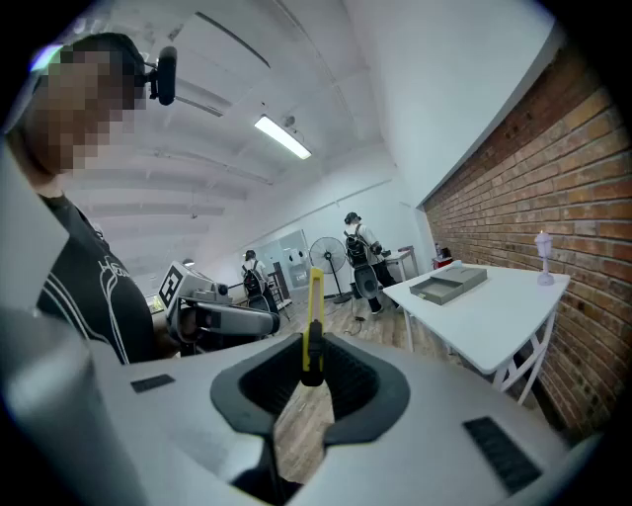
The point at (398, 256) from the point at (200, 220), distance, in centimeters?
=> 542.2 centimeters
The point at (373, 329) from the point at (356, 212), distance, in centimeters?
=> 222.9 centimeters
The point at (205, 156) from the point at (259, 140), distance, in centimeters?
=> 104.4 centimeters
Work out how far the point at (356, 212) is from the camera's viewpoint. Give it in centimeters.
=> 297.9 centimeters
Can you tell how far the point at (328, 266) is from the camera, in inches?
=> 125.8 inches
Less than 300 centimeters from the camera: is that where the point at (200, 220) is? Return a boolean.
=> false
